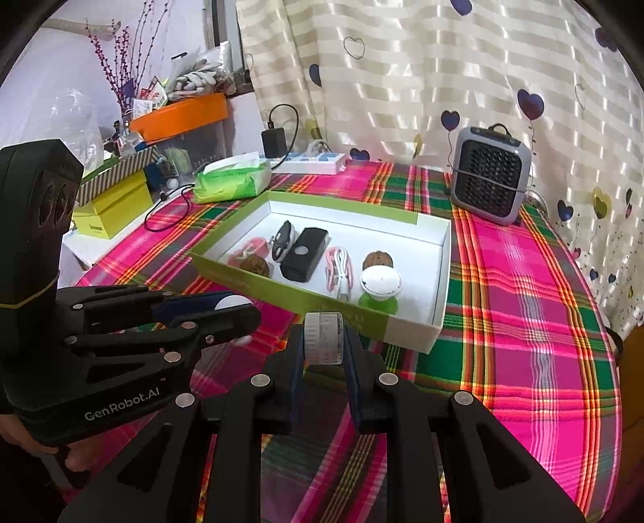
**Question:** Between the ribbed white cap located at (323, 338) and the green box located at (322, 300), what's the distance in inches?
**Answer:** Roughly 2.5in.

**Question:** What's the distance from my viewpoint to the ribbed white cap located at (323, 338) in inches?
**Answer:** Roughly 4.4in.

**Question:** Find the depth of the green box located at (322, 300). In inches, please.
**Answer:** Roughly 6.9in.

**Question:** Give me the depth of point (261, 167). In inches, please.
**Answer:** Roughly 15.7in.

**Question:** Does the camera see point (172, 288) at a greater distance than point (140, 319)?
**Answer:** Yes.

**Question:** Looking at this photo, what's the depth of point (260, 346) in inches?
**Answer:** Roughly 7.4in.

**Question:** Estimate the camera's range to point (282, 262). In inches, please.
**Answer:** Roughly 9.0in.

